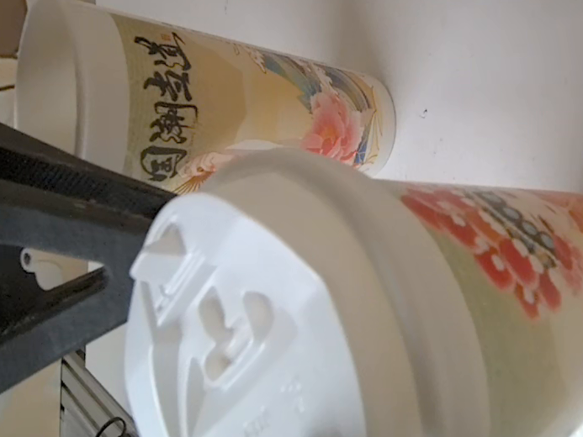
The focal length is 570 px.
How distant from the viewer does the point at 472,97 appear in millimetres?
270

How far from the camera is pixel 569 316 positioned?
11.9 cm

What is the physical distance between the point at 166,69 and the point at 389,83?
0.14 meters

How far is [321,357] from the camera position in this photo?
9.0 cm

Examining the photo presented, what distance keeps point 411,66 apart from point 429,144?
4.3 centimetres

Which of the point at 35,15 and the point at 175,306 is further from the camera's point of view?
the point at 35,15

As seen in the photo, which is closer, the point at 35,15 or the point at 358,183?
the point at 358,183

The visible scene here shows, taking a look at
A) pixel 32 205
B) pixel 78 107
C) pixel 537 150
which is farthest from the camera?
pixel 537 150

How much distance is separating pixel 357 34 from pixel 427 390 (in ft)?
0.93

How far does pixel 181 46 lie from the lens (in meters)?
0.24

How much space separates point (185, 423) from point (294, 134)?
0.16 meters

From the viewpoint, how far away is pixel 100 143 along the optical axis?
216 mm

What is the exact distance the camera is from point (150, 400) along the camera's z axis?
135mm

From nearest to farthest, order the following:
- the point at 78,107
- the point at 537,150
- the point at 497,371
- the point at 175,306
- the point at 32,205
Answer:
the point at 497,371 → the point at 175,306 → the point at 32,205 → the point at 78,107 → the point at 537,150

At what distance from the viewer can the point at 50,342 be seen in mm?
161

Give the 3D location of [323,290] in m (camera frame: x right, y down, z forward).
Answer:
(0.006, 0.010, 0.088)

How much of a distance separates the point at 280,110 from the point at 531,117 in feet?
0.38

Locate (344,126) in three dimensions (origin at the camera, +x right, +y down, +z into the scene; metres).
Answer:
(0.030, -0.045, 0.290)

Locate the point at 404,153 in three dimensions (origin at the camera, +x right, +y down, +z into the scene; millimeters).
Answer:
(65, -35, 309)

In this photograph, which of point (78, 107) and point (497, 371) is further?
point (78, 107)

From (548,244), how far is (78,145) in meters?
0.17

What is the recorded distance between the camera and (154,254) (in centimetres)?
12.3

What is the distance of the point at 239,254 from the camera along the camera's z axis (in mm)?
104
